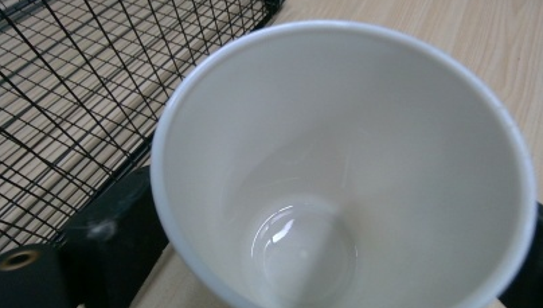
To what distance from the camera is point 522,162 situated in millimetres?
48

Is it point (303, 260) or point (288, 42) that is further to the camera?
point (303, 260)

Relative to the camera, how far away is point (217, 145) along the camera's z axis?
0.077 metres

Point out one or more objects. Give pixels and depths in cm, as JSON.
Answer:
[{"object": "empty cup", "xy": [342, 160], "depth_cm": 10.6}]

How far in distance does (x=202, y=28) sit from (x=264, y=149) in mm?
159

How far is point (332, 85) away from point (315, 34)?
1.7cm

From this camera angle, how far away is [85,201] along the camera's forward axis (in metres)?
0.158

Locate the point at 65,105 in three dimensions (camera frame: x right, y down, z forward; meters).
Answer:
(-0.140, -0.033, 0.199)

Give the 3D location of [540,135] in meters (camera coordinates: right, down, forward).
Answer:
(0.167, -0.012, 0.176)

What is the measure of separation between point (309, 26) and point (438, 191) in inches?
2.15

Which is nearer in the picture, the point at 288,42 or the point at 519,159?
the point at 519,159

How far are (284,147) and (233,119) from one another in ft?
0.081

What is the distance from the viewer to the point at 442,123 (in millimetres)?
73

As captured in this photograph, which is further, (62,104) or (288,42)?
(62,104)

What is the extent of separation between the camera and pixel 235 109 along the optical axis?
3.33 inches

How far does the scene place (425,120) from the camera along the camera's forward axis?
78mm

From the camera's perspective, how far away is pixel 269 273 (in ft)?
0.384

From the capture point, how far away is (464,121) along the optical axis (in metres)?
0.067
